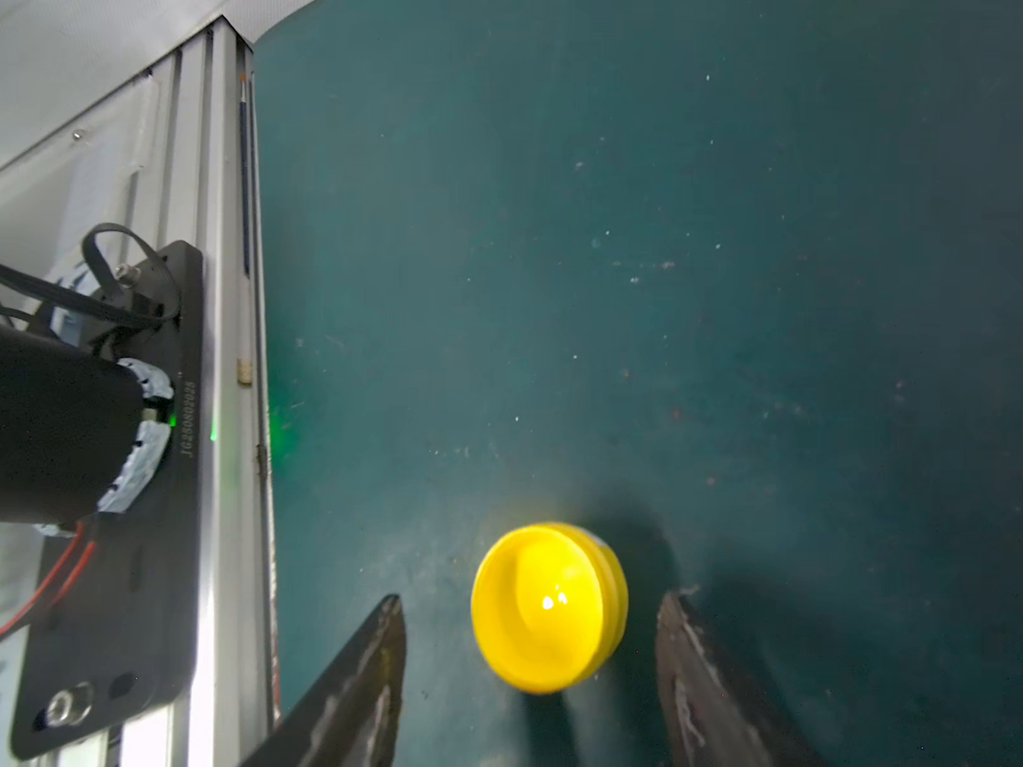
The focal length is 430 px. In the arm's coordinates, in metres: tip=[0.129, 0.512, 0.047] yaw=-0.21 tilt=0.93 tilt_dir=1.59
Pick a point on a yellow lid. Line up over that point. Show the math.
Yellow lid: at (548, 612)
Where the gripper would land: (525, 620)
Gap right in the image ≈ 0.005 m
Gap up in the image ≈ 0.001 m
Image right, in the arm's axes = (cos(yaw), sin(yaw)) = (cos(-0.21), sin(-0.21)) = (0.978, -0.208)
Image up, in the arm's axes = (-sin(yaw), cos(yaw)) = (0.208, 0.978)
Move = gap right × image right + gap up × image up = 0.005 × (0.978, -0.208) + 0.001 × (0.208, 0.978) = (0.005, 0.000) m
Goal = tip + move = (0.129, 0.512) + (0.005, 0.000) = (0.134, 0.512) m
Distance to move = √(0.005² + 0.000²) = 0.005 m
Lined up before the move (within 0.02 m)? 0.005 < 0.02, so yes
